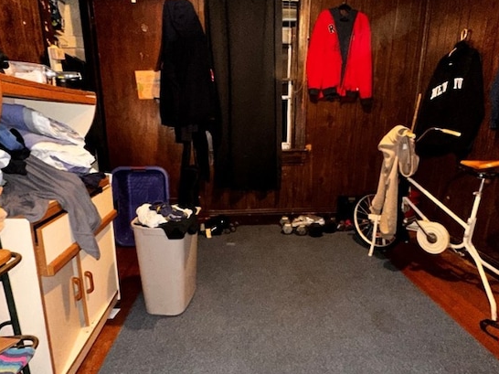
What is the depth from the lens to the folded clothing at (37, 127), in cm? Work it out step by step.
Edges: (1, 111), (84, 141)
Real size across the view ≈ 34.2 cm
Apparent size = √((84 − 1)² + (141 − 111)²) = 88 px
Focal length ≈ 320 px
Depth = focal length × real size / apparent size = 320 × 34.2 / 88 = 124.4 cm
